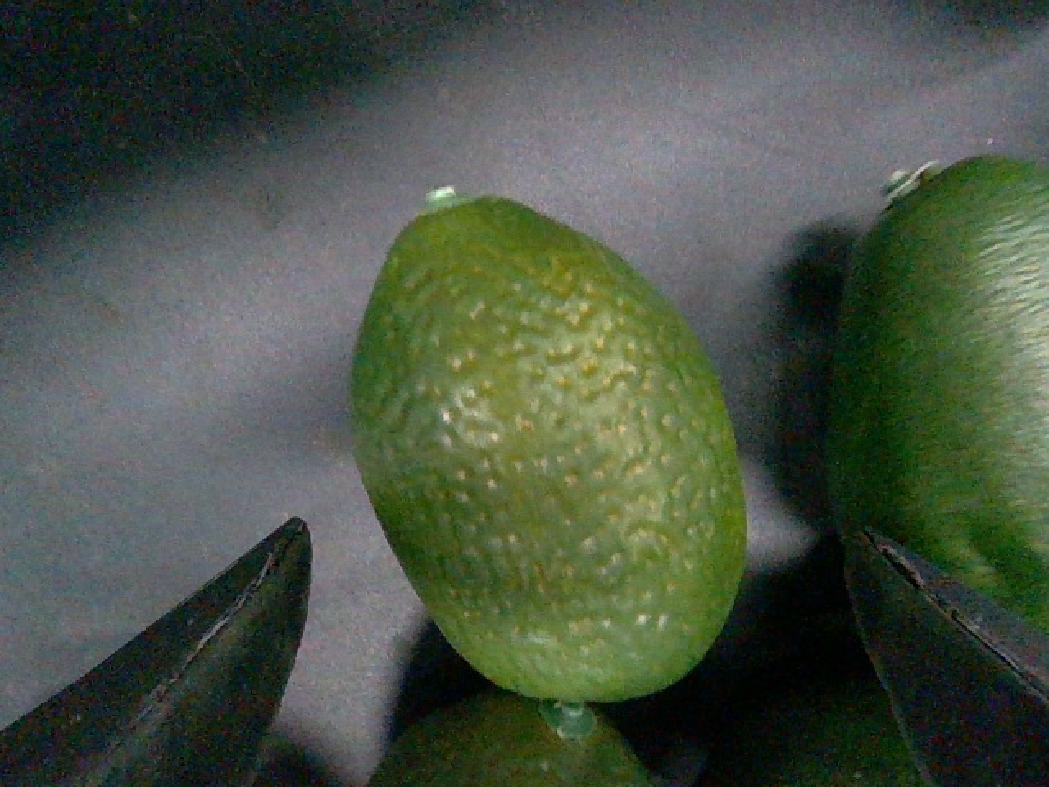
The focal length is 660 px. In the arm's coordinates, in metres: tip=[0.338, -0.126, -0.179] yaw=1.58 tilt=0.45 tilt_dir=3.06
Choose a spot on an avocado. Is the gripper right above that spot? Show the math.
Avocado: at (551, 445)
Where the gripper would land: (576, 547)
Gap right in the picture ~ -0.006 m
Gap up in the picture ~ 0.019 m
Picture right, in the arm's axes = (cos(yaw), sin(yaw)) = (cos(1.58), sin(1.58)) = (-0.009, 1.000)
Picture up, in the arm's axes = (-sin(yaw), cos(yaw)) = (-1.000, -0.009)
Move = gap right * picture right + gap up * picture up = -0.006 * (-0.009, 1.000) + 0.019 * (-1.000, -0.009) = (-0.019, -0.006) m
Target = tip + move = (0.338, -0.126) + (-0.019, -0.006) = (0.319, -0.132) m
Length of the move = sqrt((-0.019)**2 + (-0.006)**2) = 0.01992 m
Lined up (within 0.02 m)? 0.01992 < 0.02, so yes
